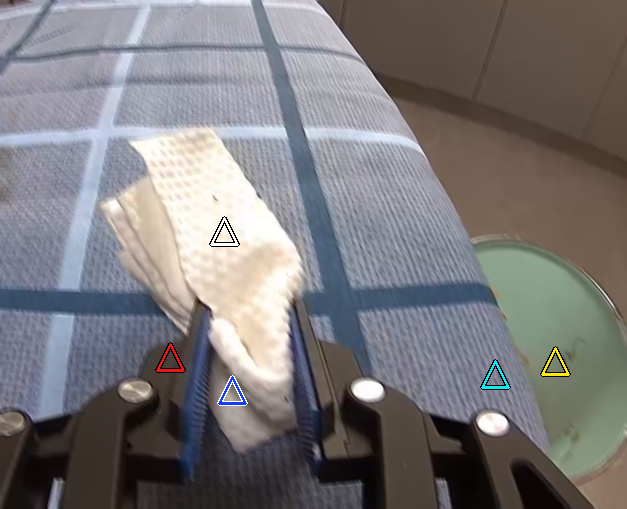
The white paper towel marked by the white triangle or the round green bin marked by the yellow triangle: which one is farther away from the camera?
round green bin
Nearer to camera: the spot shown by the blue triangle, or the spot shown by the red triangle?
spot shown by the red triangle
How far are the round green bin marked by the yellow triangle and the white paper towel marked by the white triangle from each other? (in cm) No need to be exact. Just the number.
39
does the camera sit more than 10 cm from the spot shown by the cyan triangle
Yep
